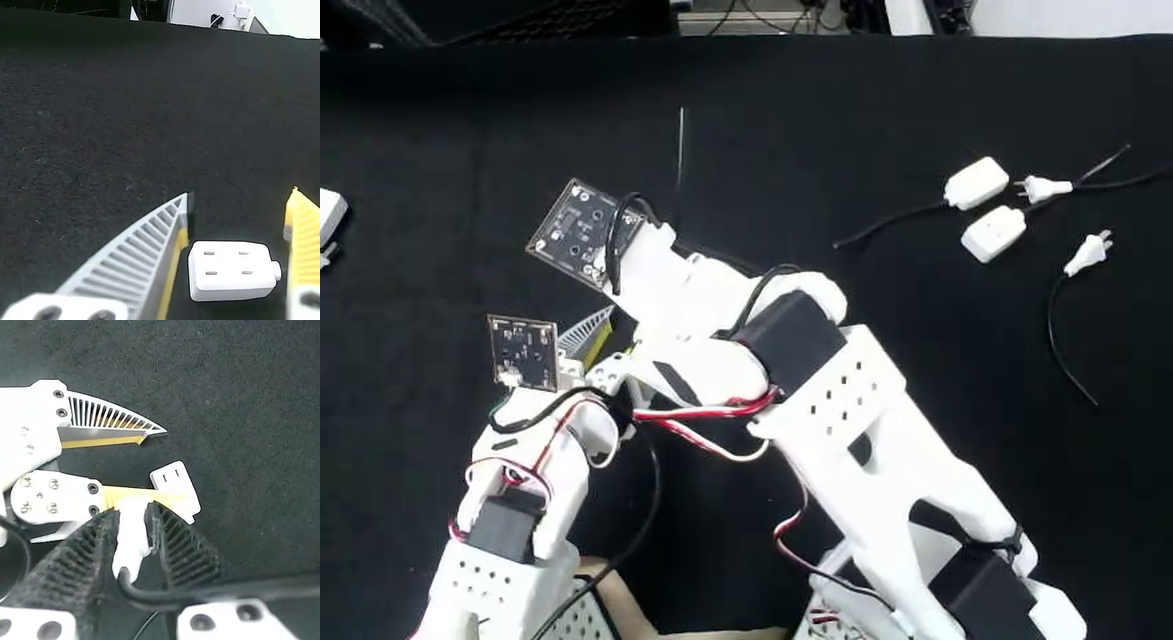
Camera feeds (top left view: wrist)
What's the overall length of the outlet socket @ column 233, row 270, in inches? Round it. Answer: around 2 inches
How far does the camera sit from the outlet socket @ column 233, row 270, in inches? Round it. Answer: around 7 inches
